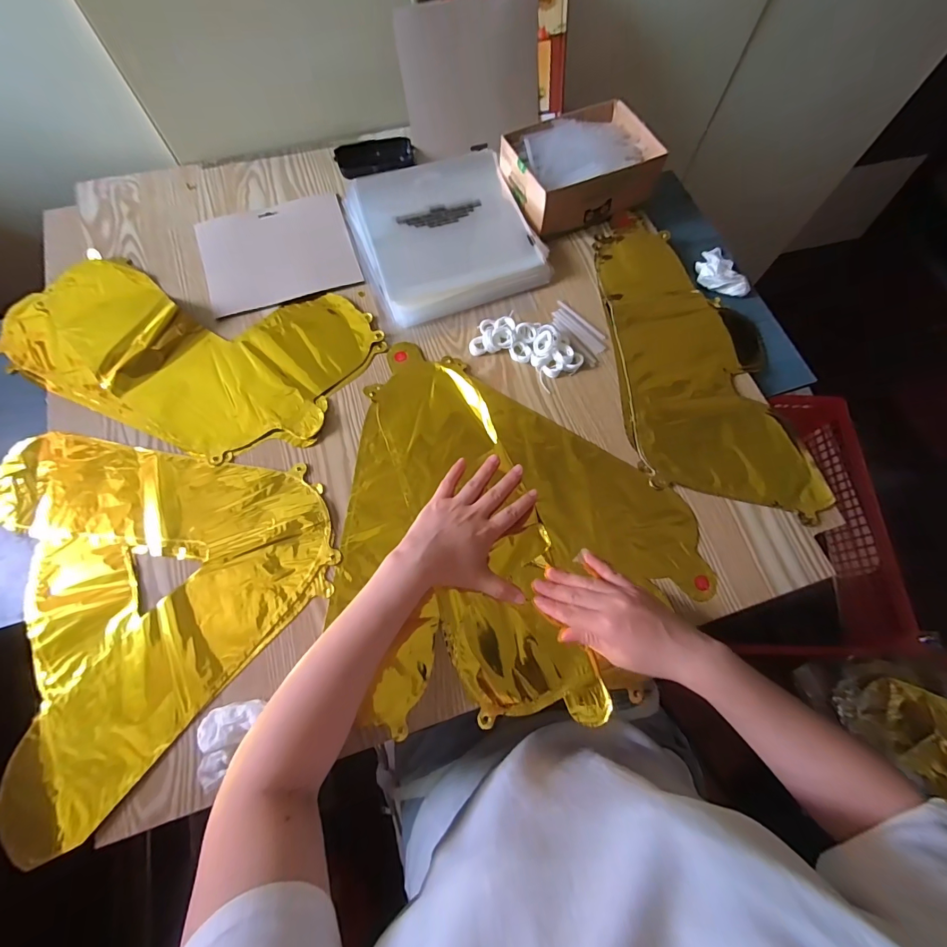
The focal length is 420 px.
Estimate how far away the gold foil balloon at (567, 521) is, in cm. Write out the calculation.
Opposite edges: (403, 341), (403, 737)
Real size: about 42.2 cm
Apparent size = 737 - 341 = 396 px
Distance from the camera = focal length * real size / apparent size = 420 * 42.2 / 396 = 44.8 cm
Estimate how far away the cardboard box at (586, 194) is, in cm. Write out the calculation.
Opposite edges: (511, 192), (659, 140)
Real size: about 21.2 cm
Apparent size = sqrt((659 - 511)^2 + (192 - 140)^2) = 157 px
Distance from the camera = focal length * real size / apparent size = 420 * 21.2 / 157 = 56.7 cm
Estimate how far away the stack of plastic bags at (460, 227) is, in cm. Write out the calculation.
Opposite edges: (361, 259), (520, 210)
Real size: about 22.1 cm
Apparent size = sqrt((520 - 361)^2 + (259 - 210)^2) = 166 px
Distance from the camera = focal length * real size / apparent size = 420 * 22.1 / 166 = 55.9 cm
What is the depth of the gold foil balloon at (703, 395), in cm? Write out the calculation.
Opposite edges: (624, 227), (809, 525)
Real size: about 42.5 cm
Apparent size = sqrt((809 - 624)^2 + (525 - 227)^2) = 351 px
Distance from the camera = focal length * real size / apparent size = 420 * 42.5 / 351 = 50.9 cm
